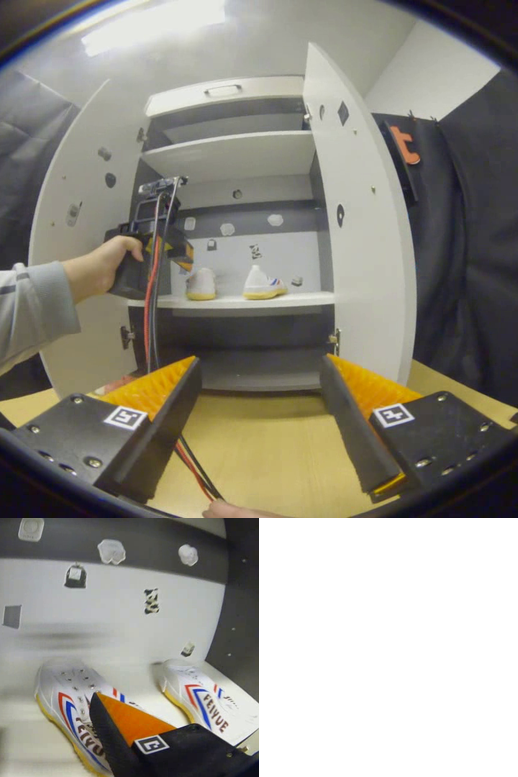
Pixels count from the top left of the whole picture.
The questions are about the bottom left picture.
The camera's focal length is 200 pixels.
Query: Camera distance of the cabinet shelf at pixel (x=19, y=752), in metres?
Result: About 0.146 metres from the camera.
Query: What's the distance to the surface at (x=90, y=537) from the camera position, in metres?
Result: Approximately 0.240 metres.
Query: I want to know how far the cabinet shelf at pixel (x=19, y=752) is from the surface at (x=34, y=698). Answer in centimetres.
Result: About 10.2 centimetres.
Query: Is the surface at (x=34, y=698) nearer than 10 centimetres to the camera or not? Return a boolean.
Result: false
